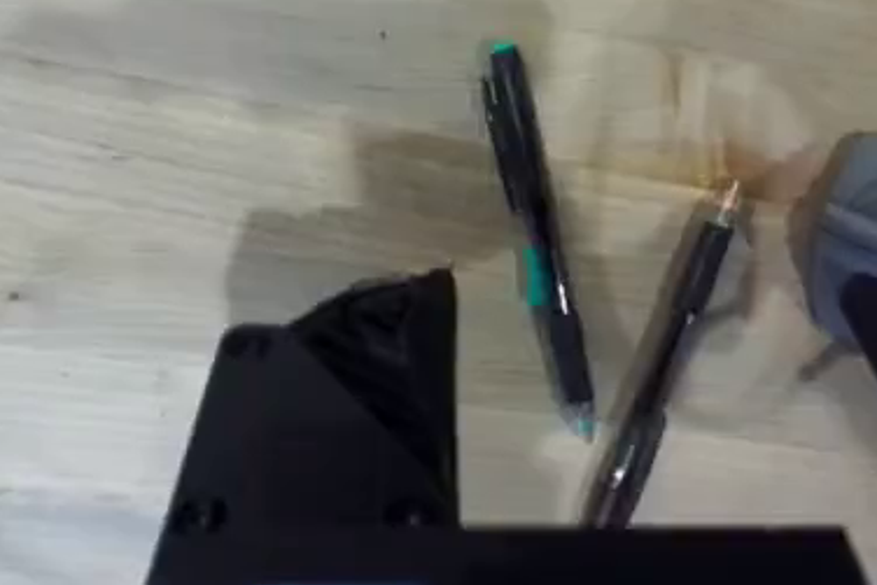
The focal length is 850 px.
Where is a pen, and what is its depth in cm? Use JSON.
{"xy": [504, 82], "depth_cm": 28.2}
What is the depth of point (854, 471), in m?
0.34
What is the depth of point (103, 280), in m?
0.27
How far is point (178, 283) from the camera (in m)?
0.28
